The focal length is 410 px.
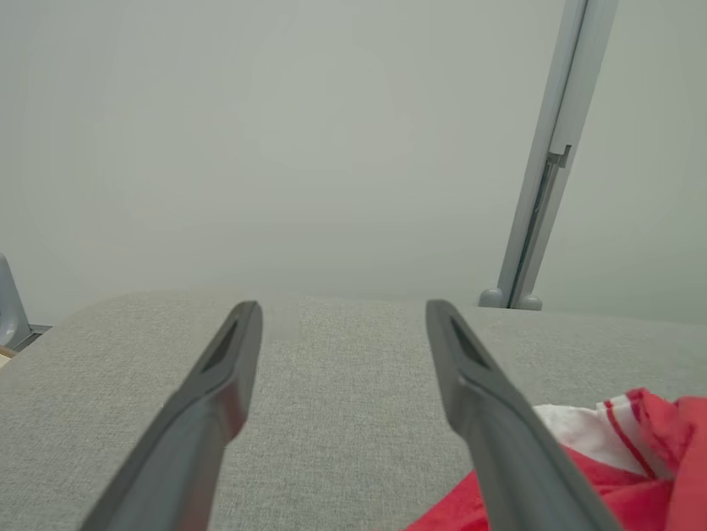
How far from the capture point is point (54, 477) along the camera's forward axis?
227 millimetres

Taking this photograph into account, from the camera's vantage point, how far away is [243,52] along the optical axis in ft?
2.08

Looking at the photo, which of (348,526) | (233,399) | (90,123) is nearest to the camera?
(233,399)

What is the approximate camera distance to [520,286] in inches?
30.23

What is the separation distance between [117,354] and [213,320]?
8.5 centimetres

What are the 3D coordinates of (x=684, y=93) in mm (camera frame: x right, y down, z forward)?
(489, -255, 606)

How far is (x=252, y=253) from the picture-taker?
0.77 metres

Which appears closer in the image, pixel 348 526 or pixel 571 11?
pixel 348 526

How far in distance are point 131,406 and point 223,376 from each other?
0.25m

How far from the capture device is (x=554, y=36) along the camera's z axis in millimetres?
603

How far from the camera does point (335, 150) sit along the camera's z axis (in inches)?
26.97

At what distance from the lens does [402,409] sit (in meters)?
0.28

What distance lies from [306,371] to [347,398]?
44 mm

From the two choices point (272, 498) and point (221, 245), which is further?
point (221, 245)

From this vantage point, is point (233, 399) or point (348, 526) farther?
point (348, 526)

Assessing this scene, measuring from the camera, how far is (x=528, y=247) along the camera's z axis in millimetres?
740

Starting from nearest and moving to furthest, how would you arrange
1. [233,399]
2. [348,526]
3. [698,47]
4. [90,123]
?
[233,399] < [348,526] < [698,47] < [90,123]

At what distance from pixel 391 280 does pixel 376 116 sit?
0.951ft

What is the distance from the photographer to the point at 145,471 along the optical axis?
59mm

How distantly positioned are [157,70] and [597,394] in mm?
717

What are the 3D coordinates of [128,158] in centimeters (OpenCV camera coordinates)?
(-38.2, -18.1, 70.5)

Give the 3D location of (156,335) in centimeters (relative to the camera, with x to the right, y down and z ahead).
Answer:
(-17.6, 6.3, 36.5)

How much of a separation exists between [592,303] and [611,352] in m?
0.45
